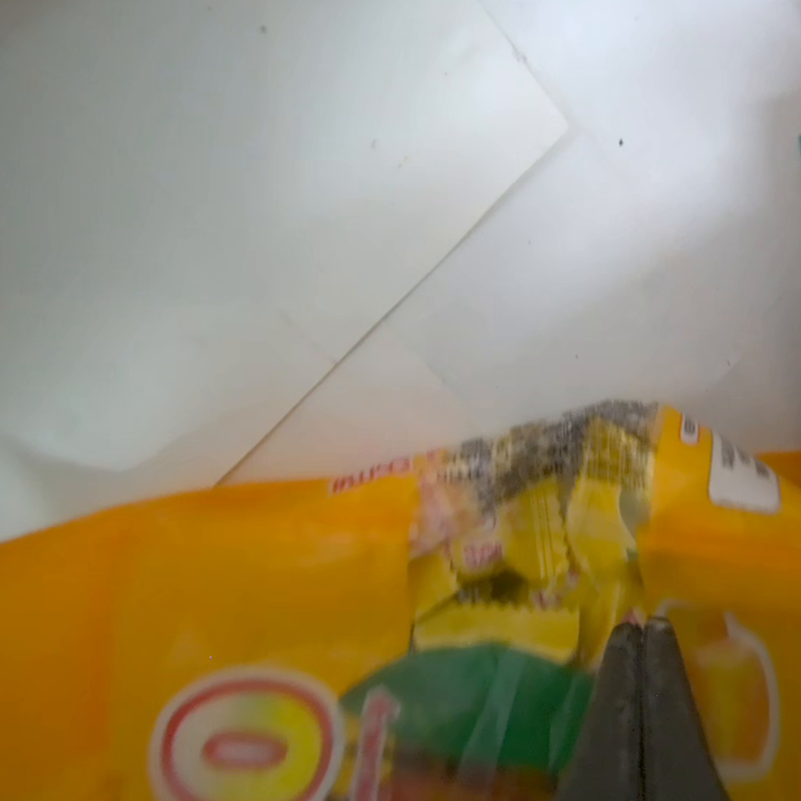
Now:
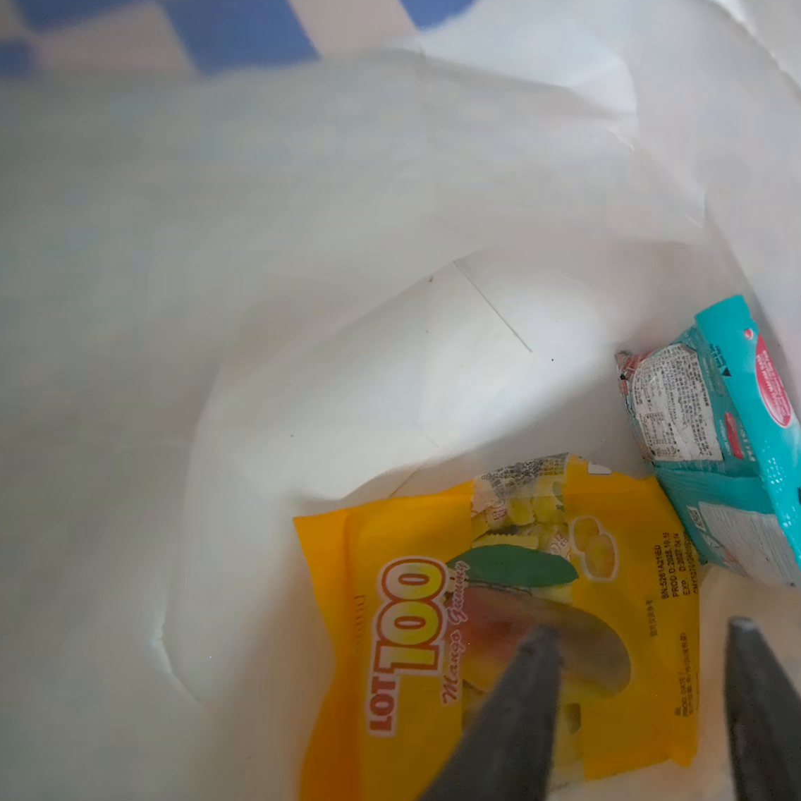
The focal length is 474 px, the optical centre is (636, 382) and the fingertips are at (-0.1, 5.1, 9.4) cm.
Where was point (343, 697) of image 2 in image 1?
out of view
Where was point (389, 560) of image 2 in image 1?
[193, 679]
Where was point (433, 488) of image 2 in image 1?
[326, 464]
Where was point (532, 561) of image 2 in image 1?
[559, 698]
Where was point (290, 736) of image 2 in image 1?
out of view
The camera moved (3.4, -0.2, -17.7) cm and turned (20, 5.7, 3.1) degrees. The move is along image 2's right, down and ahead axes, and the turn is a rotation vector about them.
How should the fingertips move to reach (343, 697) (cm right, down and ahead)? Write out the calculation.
Same point in image 1: out of view, so can't triangulate
Estimated depth ≈ 20.5 cm
Right of the camera ≈ -12.7 cm
Down from the camera ≈ 12.8 cm
From the fingertips = (right, down, depth) − fingertips = (-12.7, 12.8, 20.5) − (-0.1, 5.1, 9.4) = (-12.6, 7.7, 11.1) cm
Between the fingers? no
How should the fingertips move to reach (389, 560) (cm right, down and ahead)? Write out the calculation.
Same point in image 1: (193, 679)
Lens distortion: small
Without the rotation = (193, 679) rotated by (-20, -5.7, -3.1) degrees = (-104, 1116)
Disparity in y = 1116 − 560 = 556 px
Pixels from centre = 1116 − 382 = 734 px
Depth = (focal length × move down − pixels from centre × move ahead) ÷ disparity = (474 × (-0.2) − 734 × (-17.7)) ÷ 556 = (-94.8 − (-12991.8)) ÷ 556 = 12897 ÷ 556 = 23.2 cm
Right of the camera ≈ -12.1 cm
Down from the camera ≈ 8.2 cm
From the fingertips = (right, down, depth) − fingertips = (-12.1, 8.2, 23.2) − (-0.1, 5.1, 9.4) = (-12.0, 3.1, 13.8) cm
Between the fingers? no
